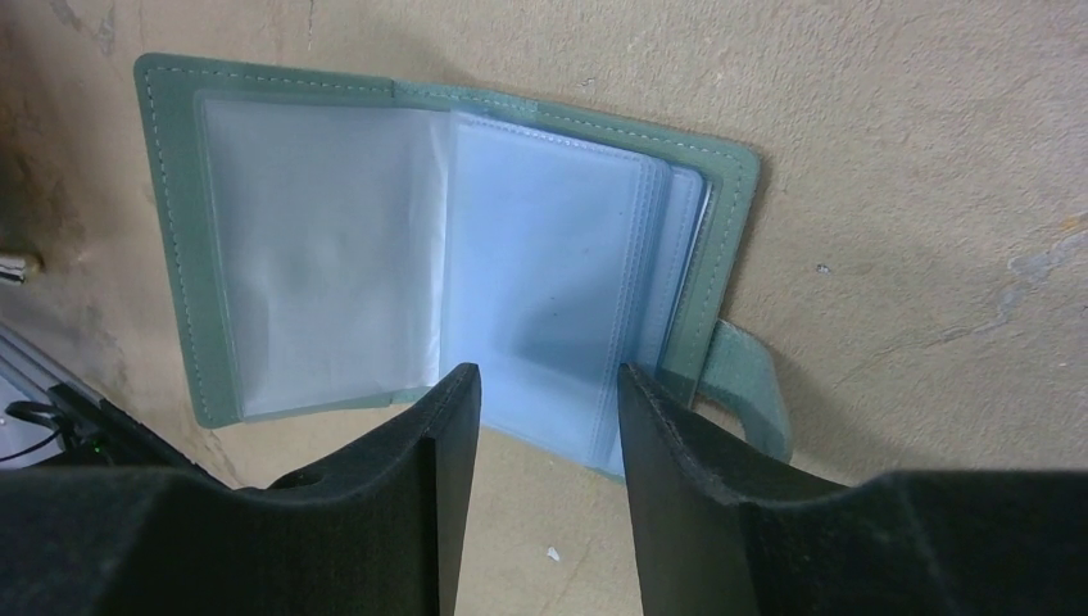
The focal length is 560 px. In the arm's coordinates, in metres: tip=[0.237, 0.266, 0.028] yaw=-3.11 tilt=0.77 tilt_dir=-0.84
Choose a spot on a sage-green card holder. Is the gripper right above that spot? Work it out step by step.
Sage-green card holder: at (417, 227)
Where the gripper would land: (569, 359)
Error right in the picture ≈ -0.045 m
Error up in the picture ≈ 0.035 m
Picture right, in the arm's axes = (cos(yaw), sin(yaw)) = (cos(-3.11), sin(-3.11)) = (-1.000, -0.032)
Picture up, in the arm's axes = (-sin(yaw), cos(yaw)) = (0.032, -1.000)
Move = error right · picture right + error up · picture up = -0.045 · (-1.000, -0.032) + 0.035 · (0.032, -1.000) = (0.046, -0.034) m
Goal = tip + move = (0.237, 0.266) + (0.046, -0.034) = (0.283, 0.232) m
Length of the move = √(0.046² + (-0.034)²) = 0.057 m
Lined up (within 0.02 m)? 0.057 ≥ 0.02, so no
